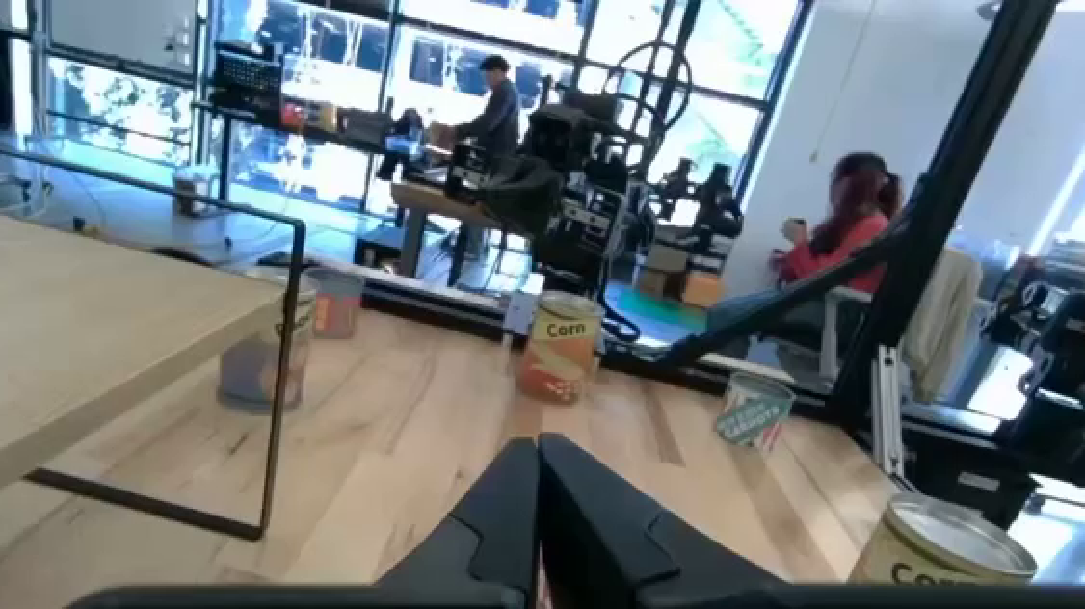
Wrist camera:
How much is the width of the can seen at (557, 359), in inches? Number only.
2.6

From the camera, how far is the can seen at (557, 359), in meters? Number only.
0.605

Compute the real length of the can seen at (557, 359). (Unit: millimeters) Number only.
104

